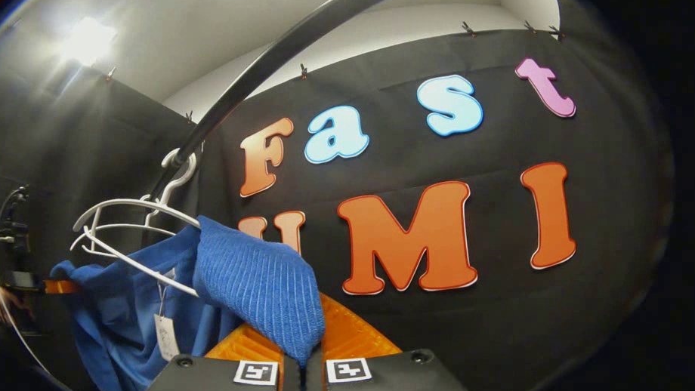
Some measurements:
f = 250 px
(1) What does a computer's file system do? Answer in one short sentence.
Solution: It organises how files are stored and found on a drive.
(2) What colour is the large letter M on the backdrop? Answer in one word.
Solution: Orange
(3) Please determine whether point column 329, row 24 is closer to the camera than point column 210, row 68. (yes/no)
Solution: yes
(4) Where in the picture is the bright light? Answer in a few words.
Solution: In the upper left corner
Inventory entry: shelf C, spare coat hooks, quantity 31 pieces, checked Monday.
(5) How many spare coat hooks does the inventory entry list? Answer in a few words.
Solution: 31 pieces
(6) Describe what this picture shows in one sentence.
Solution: A gripper with orange fingers is at a blue knitted garment on a white hanger, in front of a black backdrop with large colourful letters.
